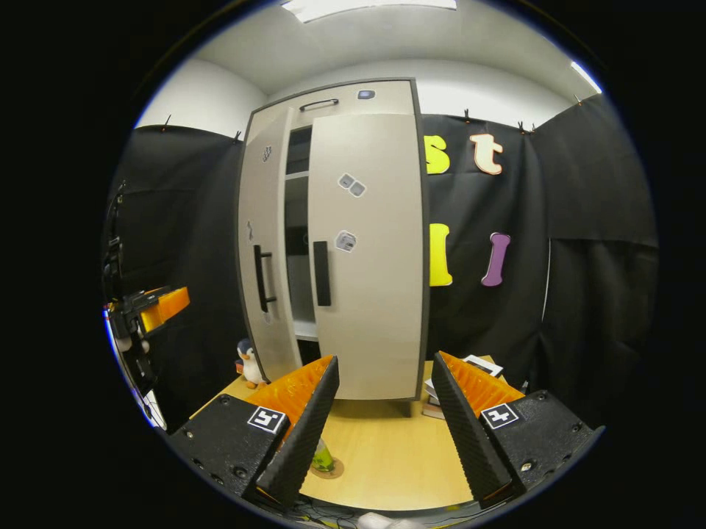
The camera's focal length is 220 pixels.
**Question:** Estimate the distance from the camera to the penguin toy at x=248, y=364. Report lengths in centimeters. A rough figure will do. Digits only.
**Answer:** 71

**Question:** Quick one: depth of the spot at pixel x=469, y=290? Report lengths in centimeters. A rough figure will do. Digits only.
**Answer:** 94

**Question:** What is the direct line distance between the spot at pixel x=226, y=151 and the penguin toy at x=248, y=364? Report lengths in centimeters. A rough figure will do. Digits only.
**Answer:** 131

**Question:** Find the depth of the spot at pixel x=231, y=161. Report lengths in centimeters. A rough figure will do. Digits only.
**Answer:** 102

**Question:** Quick one: depth of the spot at pixel x=398, y=131? Report lengths in centimeters. A rough figure will do. Digits only.
**Answer:** 43

